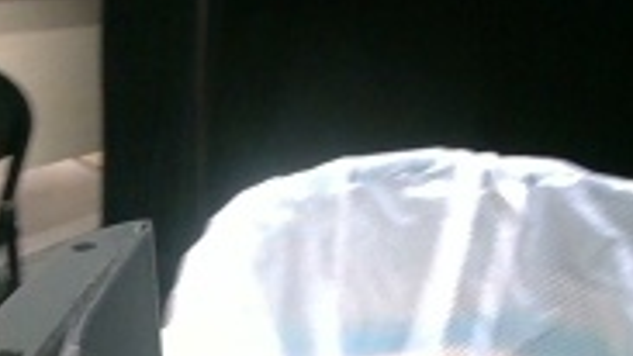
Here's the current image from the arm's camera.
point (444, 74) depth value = 1.48 m.
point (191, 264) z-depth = 0.21 m.
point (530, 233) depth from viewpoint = 0.33 m.
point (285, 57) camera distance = 1.73 m.
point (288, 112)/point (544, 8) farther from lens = Point (288, 112).
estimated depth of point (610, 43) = 1.26 m.
